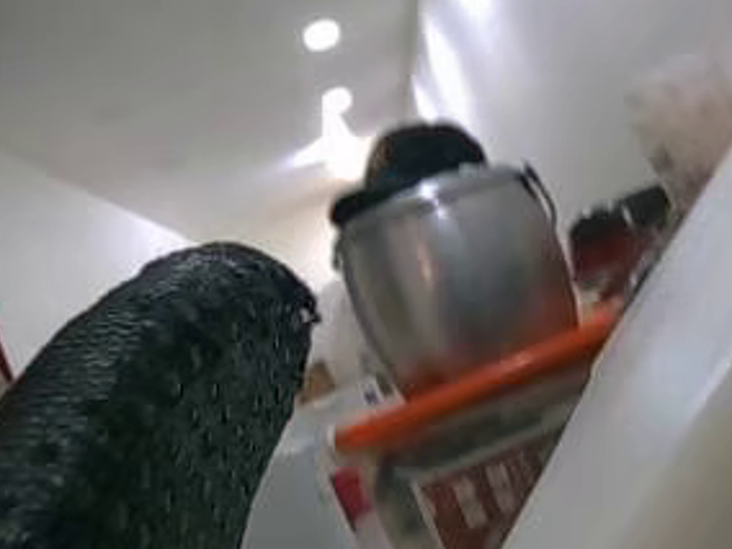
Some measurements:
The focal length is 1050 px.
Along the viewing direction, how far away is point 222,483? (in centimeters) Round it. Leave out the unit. 8
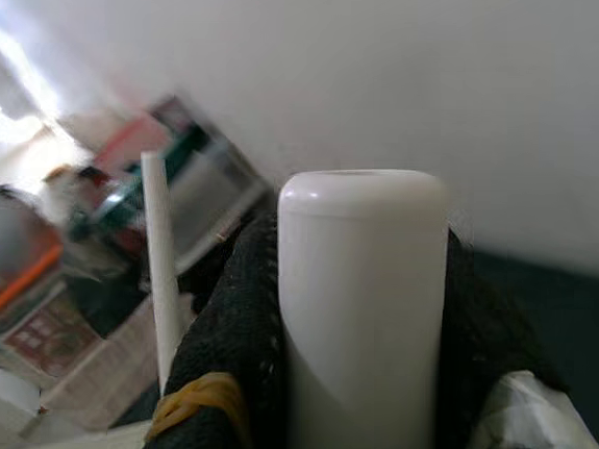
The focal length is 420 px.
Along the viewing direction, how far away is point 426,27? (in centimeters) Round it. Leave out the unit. 38
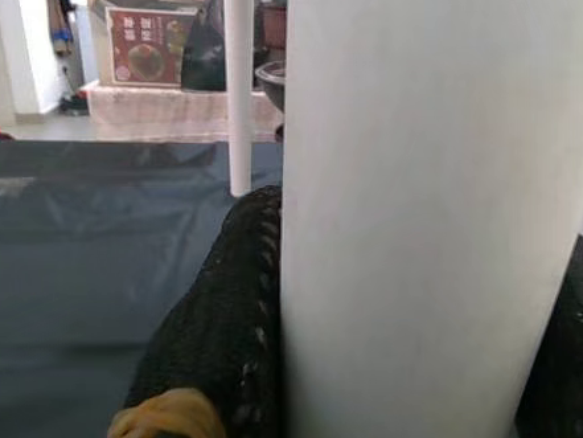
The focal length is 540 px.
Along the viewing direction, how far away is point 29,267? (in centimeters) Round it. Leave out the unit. 57
